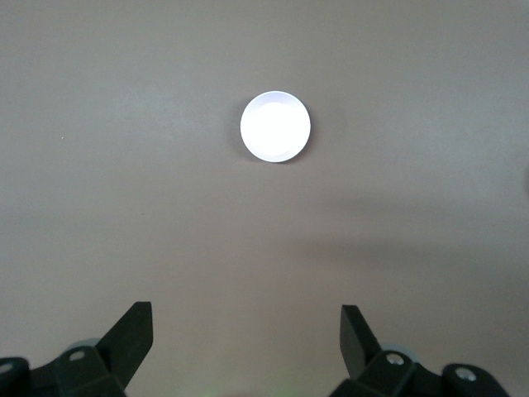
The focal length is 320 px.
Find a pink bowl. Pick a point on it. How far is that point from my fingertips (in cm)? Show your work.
Where the fingertips would meet: pixel (246, 323), depth ≈ 16.4 cm
Pink bowl: pixel (276, 125), depth ≈ 59.1 cm
Forward = object depth - fingertip depth = 59.1 - 16.4 = 42.7 cm
Right of the fingertips ≈ 2.8 cm
Down from the fingertips ≈ -20.4 cm
Total distance = √(forward² + right² + down²) = √(42.7² + 2.8² + (-20.4)²) = 47.4 cm
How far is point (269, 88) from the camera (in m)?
0.587
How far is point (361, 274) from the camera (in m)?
0.627
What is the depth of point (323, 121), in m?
0.592
